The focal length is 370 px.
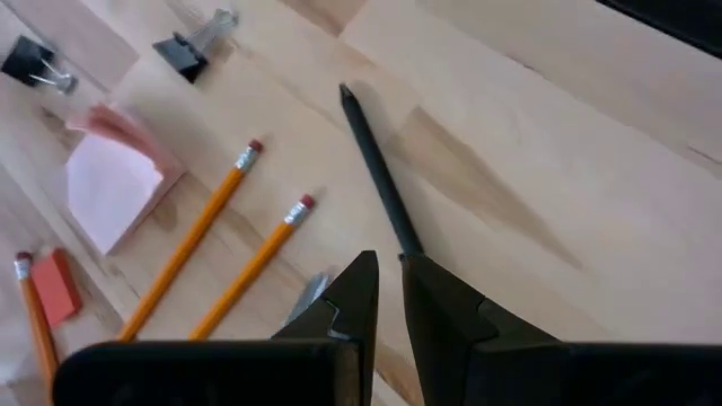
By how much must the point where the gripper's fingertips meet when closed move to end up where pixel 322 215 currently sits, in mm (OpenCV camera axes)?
(-33, -14, 93)

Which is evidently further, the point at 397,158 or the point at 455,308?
the point at 397,158

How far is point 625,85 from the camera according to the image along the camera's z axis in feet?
0.586

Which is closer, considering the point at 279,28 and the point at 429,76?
the point at 429,76

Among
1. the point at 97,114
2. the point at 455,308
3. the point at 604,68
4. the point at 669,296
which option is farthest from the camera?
the point at 97,114

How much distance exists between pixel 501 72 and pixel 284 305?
0.559 feet

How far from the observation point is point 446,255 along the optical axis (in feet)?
0.602

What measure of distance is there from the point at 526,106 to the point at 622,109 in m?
0.044

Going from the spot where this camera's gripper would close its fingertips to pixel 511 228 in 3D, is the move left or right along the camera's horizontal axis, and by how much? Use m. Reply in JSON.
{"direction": "right", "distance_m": 0.063}

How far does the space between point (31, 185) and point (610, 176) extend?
36.2 cm

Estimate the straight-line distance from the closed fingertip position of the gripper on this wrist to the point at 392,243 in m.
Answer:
0.081

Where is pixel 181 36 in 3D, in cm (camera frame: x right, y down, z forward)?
(-12.2, -11.4, 24.3)

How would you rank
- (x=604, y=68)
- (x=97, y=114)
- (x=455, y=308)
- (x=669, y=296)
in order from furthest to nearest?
(x=97, y=114) → (x=604, y=68) → (x=669, y=296) → (x=455, y=308)

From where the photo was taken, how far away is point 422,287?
81 mm

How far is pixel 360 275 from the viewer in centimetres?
8.5

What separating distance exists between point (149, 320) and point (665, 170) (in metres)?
0.283

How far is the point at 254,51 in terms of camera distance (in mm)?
233

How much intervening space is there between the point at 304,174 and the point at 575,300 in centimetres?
15.1

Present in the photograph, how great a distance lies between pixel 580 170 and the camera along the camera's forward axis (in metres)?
0.176

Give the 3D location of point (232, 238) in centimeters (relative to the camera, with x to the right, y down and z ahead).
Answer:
(-7.6, 1.9, 21.2)

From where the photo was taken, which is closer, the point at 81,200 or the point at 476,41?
the point at 476,41

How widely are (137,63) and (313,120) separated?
14.4 cm

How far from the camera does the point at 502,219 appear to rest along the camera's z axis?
0.592 feet

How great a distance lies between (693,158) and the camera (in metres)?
0.166

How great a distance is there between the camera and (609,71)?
18.2cm

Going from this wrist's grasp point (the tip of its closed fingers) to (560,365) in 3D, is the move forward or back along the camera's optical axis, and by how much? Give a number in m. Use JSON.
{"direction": "back", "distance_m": 0.072}

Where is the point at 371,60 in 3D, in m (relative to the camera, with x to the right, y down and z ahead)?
(0.005, -0.085, 0.213)
